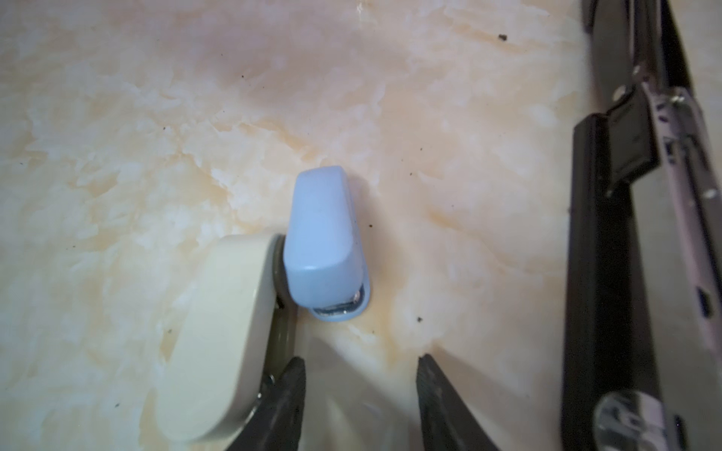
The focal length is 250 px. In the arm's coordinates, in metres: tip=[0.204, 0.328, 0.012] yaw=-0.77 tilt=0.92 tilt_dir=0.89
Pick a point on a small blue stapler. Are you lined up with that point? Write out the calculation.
Small blue stapler: pixel (324, 241)
Going straight down, the gripper lands at: (358, 369)
Gap right in the picture: about -0.006 m
Gap up in the picture: about 0.036 m
Picture right, in the arm's axes = (cos(yaw), sin(yaw)) = (cos(-0.77), sin(-0.77)) = (0.718, -0.696)
Picture up, in the arm's axes = (-sin(yaw), cos(yaw)) = (0.696, 0.718)
Move = gap right * picture right + gap up * picture up = -0.006 * (0.718, -0.696) + 0.036 * (0.696, 0.718) = (0.021, 0.030) m
Goal = tip + move = (0.204, 0.328) + (0.021, 0.030) = (0.225, 0.358) m
Distance to move = sqrt(0.021^2 + 0.030^2) = 0.037 m
Lined up (within 0.02 m)? 0.037 >= 0.02, so no
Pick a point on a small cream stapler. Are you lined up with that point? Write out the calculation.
Small cream stapler: pixel (218, 332)
Going straight down, the gripper lands at: (358, 369)
Gap right in the picture: about -0.037 m
Gap up in the picture: about 0.011 m
Picture right, in the arm's axes = (cos(yaw), sin(yaw)) = (cos(-0.77), sin(-0.77)) = (0.718, -0.696)
Picture up, in the arm's axes = (-sin(yaw), cos(yaw)) = (0.696, 0.718)
Move = gap right * picture right + gap up * picture up = -0.037 * (0.718, -0.696) + 0.011 * (0.696, 0.718) = (-0.019, 0.034) m
Goal = tip + move = (0.204, 0.328) + (-0.019, 0.034) = (0.185, 0.362) m
Distance to move = sqrt((-0.019)^2 + 0.034^2) = 0.039 m
Lined up (within 0.02 m)? 0.039 >= 0.02, so no
